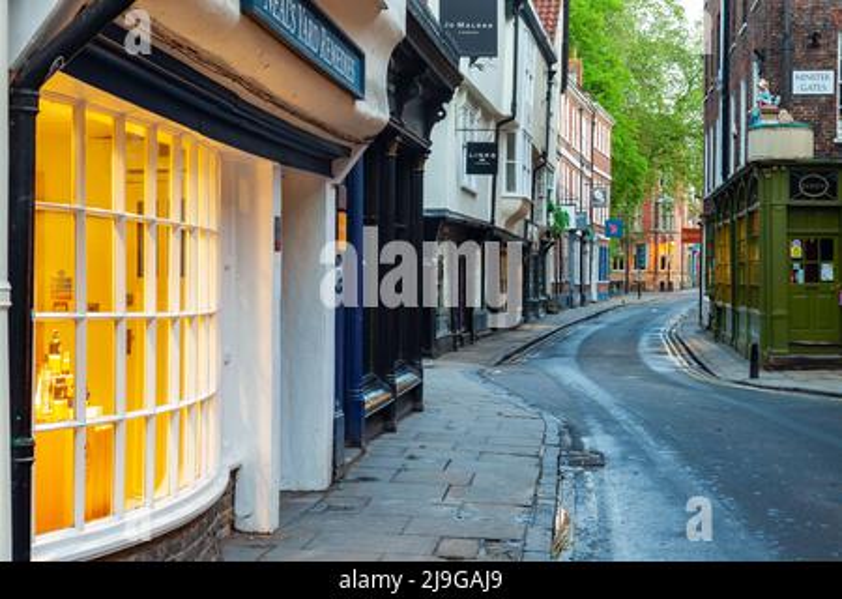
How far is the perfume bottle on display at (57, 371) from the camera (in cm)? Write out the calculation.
Edges: (54, 331), (54, 422)
Real size ~ 40.7 cm
Size in the image = 422 - 331 = 91 px
Focal length ~ 1130 px
Depth = focal length * real size / size in the image = 1130 * 40.7 / 91 = 505.4 cm
